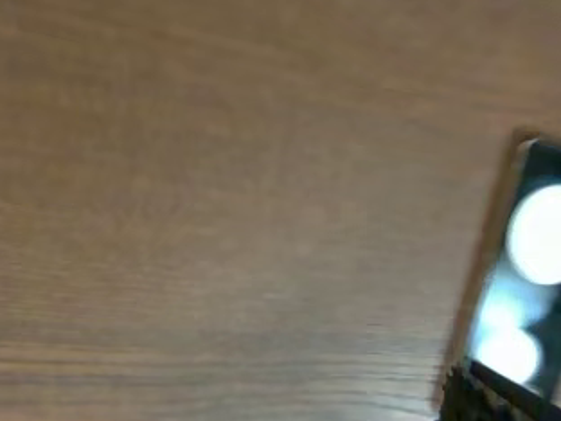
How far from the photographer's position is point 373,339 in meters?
0.326

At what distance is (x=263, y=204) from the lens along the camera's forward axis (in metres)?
0.294

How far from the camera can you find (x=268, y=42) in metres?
0.283

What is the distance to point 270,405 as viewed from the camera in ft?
1.019

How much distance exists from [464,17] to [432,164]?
79mm

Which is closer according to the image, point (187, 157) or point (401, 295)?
point (187, 157)

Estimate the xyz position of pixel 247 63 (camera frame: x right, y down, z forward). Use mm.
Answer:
(-17, -71, 281)

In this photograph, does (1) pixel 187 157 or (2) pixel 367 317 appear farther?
(2) pixel 367 317

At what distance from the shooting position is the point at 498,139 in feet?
1.102

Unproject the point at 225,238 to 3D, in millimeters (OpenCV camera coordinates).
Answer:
(-28, 14, 289)

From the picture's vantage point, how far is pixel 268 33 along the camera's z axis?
0.283 metres

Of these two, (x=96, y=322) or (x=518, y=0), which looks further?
(x=518, y=0)

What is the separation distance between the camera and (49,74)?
0.249 metres

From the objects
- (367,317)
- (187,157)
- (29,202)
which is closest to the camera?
(29,202)

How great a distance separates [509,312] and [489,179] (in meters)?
0.076

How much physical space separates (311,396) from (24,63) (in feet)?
0.725

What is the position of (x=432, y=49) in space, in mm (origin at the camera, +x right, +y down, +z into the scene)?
(78, -84, 315)

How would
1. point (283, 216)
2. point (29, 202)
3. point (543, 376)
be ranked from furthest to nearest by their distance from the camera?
point (543, 376) > point (283, 216) > point (29, 202)

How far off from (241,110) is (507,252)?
0.171 m

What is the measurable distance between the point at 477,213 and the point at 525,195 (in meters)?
0.031

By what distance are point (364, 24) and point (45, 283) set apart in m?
0.201

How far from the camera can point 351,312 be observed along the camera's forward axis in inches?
12.57

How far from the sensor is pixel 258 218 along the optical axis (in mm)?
294
